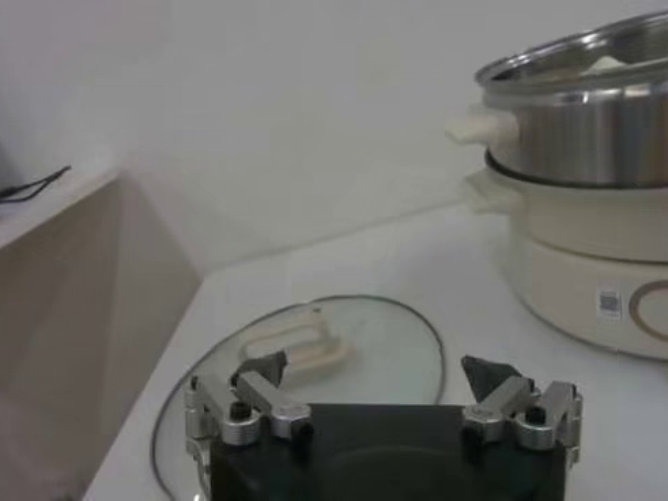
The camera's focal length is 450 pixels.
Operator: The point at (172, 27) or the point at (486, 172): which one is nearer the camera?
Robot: The point at (486, 172), it seems.
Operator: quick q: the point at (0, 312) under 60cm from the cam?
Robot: No
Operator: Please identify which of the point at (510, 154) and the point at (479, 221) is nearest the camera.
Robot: The point at (510, 154) is closest.
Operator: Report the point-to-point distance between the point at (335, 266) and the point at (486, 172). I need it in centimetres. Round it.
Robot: 29cm or so.
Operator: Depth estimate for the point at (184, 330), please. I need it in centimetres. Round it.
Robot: Approximately 60cm.
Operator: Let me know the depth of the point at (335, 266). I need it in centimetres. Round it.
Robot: Roughly 64cm.
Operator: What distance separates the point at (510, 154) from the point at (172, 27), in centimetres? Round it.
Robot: Approximately 51cm.
